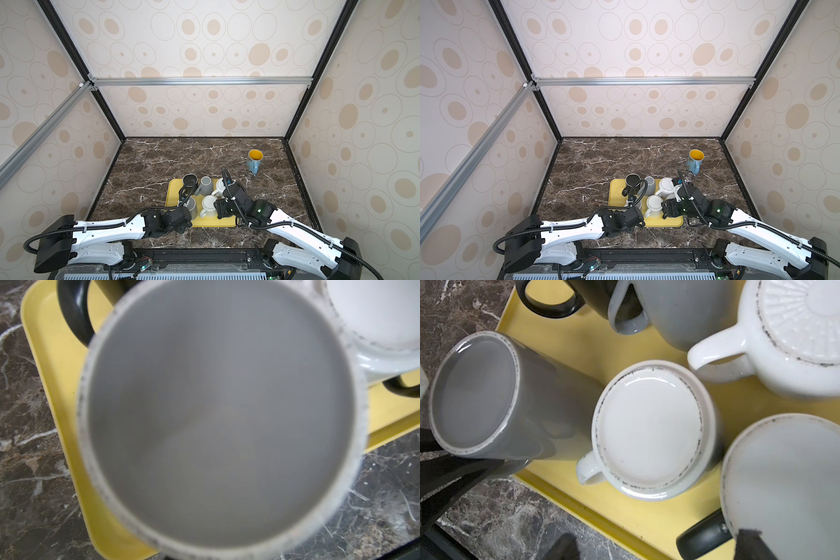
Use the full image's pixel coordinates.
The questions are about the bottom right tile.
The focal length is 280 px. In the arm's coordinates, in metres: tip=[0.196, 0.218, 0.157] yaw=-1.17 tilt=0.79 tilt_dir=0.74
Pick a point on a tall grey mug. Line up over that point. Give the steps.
Tall grey mug: at (477, 393)
Going straight down, the gripper lands at: (713, 498)
Error right in the picture ≈ -0.131 m
Error up in the picture ≈ 0.067 m
Picture right, in the arm's axes = (cos(yaw), sin(yaw)) = (cos(-1.17), sin(-1.17)) = (0.390, -0.921)
Picture up, in the arm's axes = (-sin(yaw), cos(yaw)) = (0.921, 0.390)
Move = error right × picture right + error up × picture up = -0.131 × (0.390, -0.921) + 0.067 × (0.921, 0.390) = (0.011, 0.147) m
New position = tip + move = (0.196, 0.218) + (0.011, 0.147) = (0.207, 0.365) m
Length of the move = √(0.011² + 0.147²) = 0.147 m
Already lined up (within 0.02 m)? 0.147 ≥ 0.02, so no
